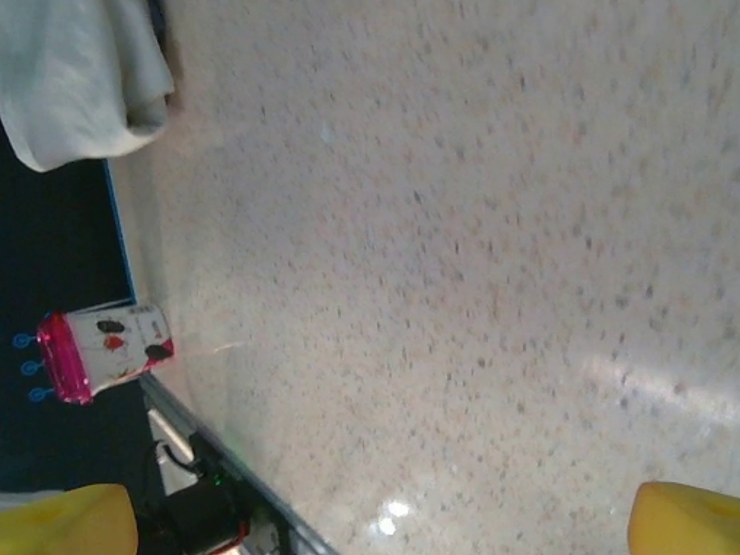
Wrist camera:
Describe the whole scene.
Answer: A pale speckled surface fills most of the view, with light reflecting off it in places. Along its left edge are a light-coloured cloth and a white container with a bright pink lid, against a dark background. Yellow gripper fingers show at the bottom corners, and some dark equipment with cables is at the lower left.
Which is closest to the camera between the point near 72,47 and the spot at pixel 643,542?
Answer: spot at pixel 643,542
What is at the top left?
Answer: It is a piece of pale, whitish fabric draped at the table's edge.
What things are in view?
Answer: There is a pale cloth, a white and pink container, a speckled tabletop, some dark equipment with cables and two yellow gripper fingers.
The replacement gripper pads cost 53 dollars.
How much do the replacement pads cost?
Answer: The replacement gripper pads cost 53 dollars.
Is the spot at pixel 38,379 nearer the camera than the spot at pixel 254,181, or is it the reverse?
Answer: spot at pixel 254,181
